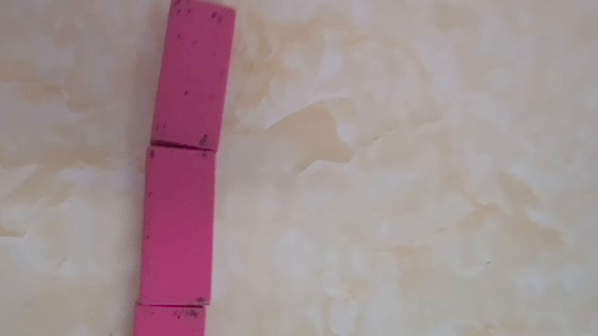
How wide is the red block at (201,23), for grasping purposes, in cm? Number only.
2.8
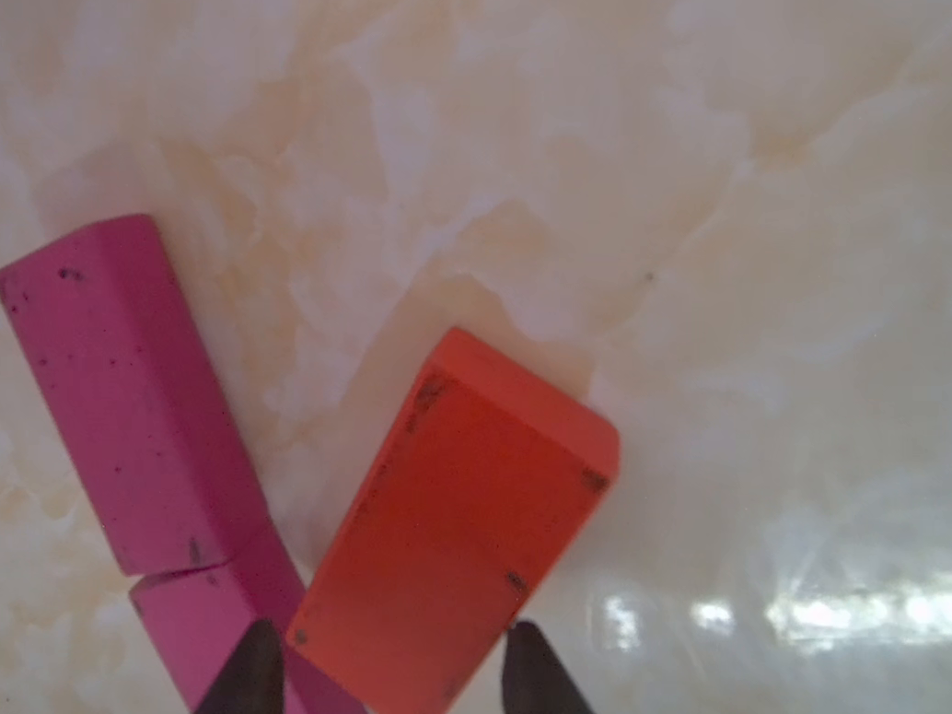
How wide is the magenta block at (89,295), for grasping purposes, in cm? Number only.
3.1
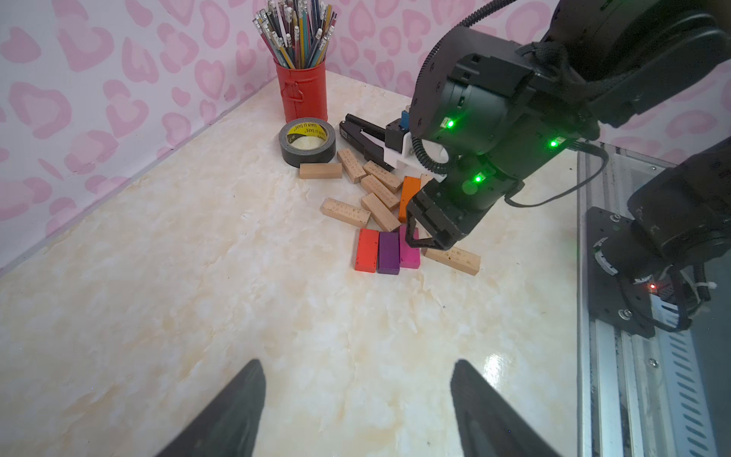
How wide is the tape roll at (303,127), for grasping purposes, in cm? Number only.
10.0
